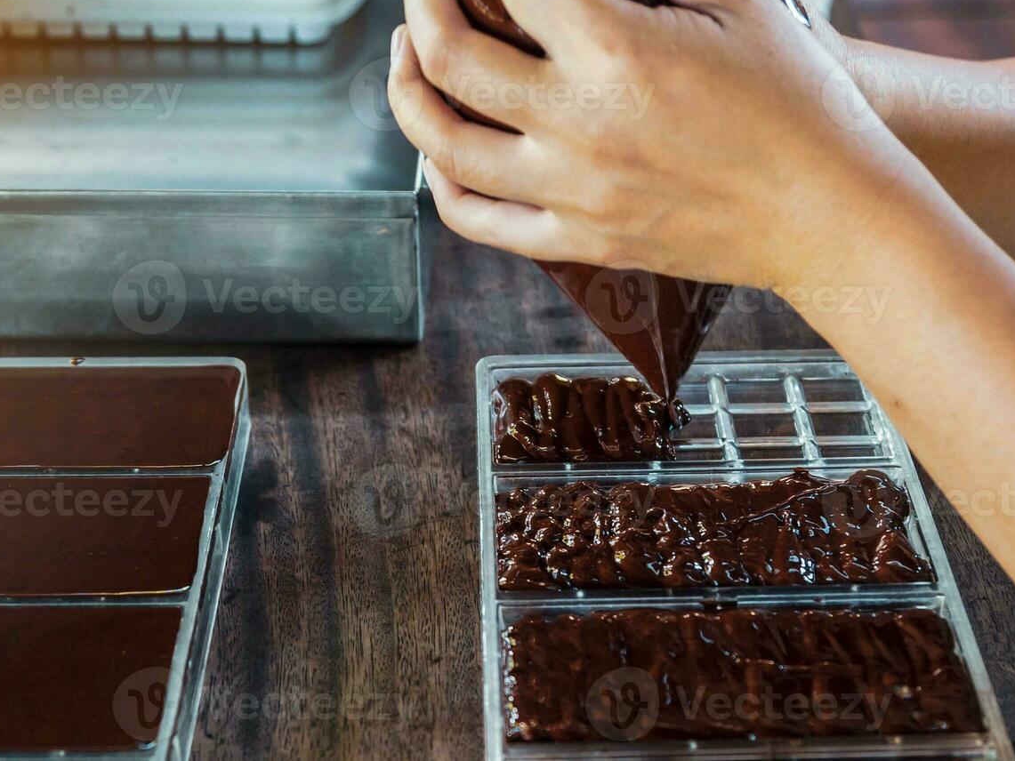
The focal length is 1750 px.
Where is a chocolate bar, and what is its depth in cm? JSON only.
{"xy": [707, 535], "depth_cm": 65.1}
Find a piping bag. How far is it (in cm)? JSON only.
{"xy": [615, 290], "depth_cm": 60.4}
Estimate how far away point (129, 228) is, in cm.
70.1
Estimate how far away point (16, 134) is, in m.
0.772
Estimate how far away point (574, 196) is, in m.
0.549
